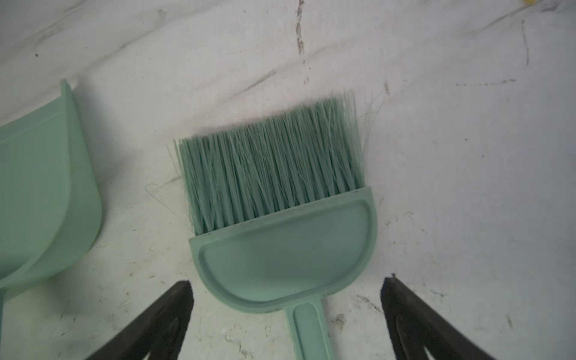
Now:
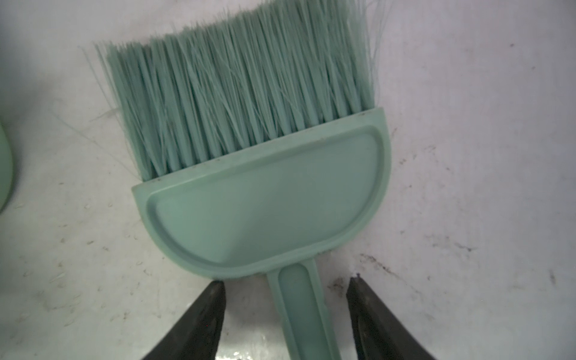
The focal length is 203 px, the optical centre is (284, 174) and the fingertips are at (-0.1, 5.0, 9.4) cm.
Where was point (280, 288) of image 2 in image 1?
[294, 321]
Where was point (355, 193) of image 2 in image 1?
[352, 249]
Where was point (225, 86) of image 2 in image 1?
[258, 168]
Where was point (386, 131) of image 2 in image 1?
[373, 204]
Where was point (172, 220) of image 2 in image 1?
[216, 265]
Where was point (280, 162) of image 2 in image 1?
[297, 224]
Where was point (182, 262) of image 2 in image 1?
[220, 296]
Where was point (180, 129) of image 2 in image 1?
[225, 198]
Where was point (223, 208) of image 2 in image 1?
[255, 256]
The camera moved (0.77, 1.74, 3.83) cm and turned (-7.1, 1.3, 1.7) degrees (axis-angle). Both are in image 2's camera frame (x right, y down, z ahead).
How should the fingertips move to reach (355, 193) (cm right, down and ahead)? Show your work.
Match in image 1: (352, 249)
Lens distortion: small, but non-square pixels can throw off triangulation
Depth by eye ~ 9.0 cm
Right of the camera = (x - centre x) * depth / focal length = (355 - 284) * 9.0 / 203 = 3.1 cm
Down from the camera = (y - centre y) * depth / focal length = (193 - 174) * 9.0 / 203 = 0.8 cm
Offset = (right, down, depth) - fingertips = (3.1, 0.8, 9.0) - (-0.1, 5.0, 9.4) = (3.2, -4.2, -0.4) cm
Is that point where the fingertips would close? no
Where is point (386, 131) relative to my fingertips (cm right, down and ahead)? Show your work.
Match in image 1: (373, 204)
Lens distortion: small, but non-square pixels can throw off triangulation
Depth by eye ~ 8.9 cm
Right of the camera = (x - centre x) * depth / focal length = (386 - 284) * 8.9 / 203 = 4.5 cm
Down from the camera = (y - centre y) * depth / focal length = (131 - 174) * 8.9 / 203 = -1.9 cm
Offset = (right, down, depth) - fingertips = (4.5, -1.9, 8.9) - (-0.1, 5.0, 9.4) = (4.6, -6.9, -0.5) cm
Is that point where the fingertips would close? no
